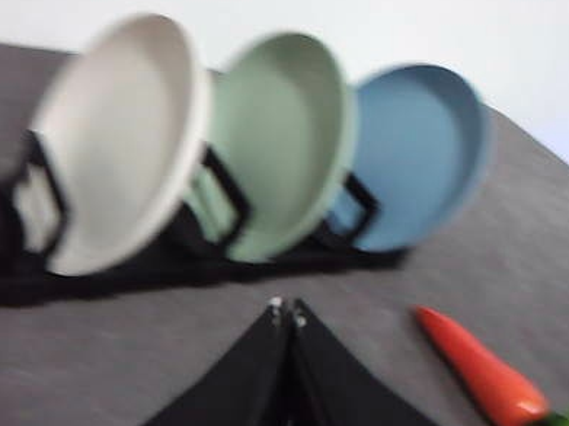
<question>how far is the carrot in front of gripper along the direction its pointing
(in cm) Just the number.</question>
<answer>30.2</answer>
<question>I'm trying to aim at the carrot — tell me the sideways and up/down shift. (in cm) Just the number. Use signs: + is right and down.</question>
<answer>(+17.1, +25.8)</answer>
